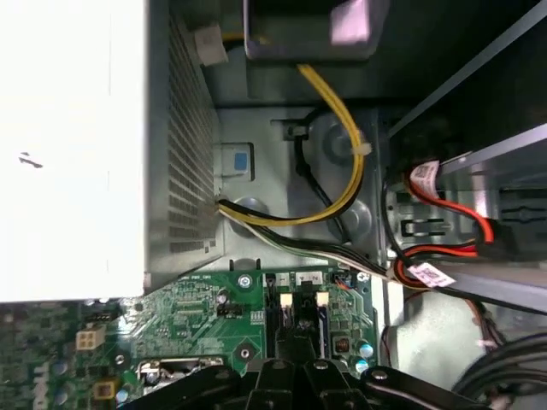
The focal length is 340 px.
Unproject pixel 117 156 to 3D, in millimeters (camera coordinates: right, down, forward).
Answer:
(-33, -11, 71)

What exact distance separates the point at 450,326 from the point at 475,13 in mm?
190

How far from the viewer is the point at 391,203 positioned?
0.22 metres

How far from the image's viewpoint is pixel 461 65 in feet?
0.55

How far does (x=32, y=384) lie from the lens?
20.0 centimetres

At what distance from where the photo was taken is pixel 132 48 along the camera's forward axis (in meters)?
0.07

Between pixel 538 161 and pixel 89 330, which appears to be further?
pixel 89 330

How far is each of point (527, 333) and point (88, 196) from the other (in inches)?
7.71

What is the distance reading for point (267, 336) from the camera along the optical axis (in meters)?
0.20

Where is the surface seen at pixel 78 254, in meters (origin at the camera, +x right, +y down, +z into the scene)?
(-0.040, 0.009, 0.069)

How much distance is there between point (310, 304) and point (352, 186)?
0.248 ft

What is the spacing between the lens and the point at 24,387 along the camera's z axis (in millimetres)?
200

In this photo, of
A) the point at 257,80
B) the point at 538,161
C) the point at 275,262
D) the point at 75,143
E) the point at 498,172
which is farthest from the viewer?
the point at 275,262

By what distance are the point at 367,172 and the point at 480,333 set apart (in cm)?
11.4

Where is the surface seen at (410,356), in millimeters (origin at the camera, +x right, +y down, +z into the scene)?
(92, 98, 224)

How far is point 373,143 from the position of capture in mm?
228

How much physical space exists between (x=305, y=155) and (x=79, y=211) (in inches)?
6.91

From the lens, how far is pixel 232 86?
0.643 feet

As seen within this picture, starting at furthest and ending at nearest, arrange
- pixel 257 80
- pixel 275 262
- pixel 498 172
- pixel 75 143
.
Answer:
pixel 275 262 → pixel 257 80 → pixel 498 172 → pixel 75 143

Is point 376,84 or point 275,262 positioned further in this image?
point 275,262

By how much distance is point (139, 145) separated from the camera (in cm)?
7.1

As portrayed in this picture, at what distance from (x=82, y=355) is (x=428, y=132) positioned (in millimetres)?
235

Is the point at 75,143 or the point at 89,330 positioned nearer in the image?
the point at 75,143
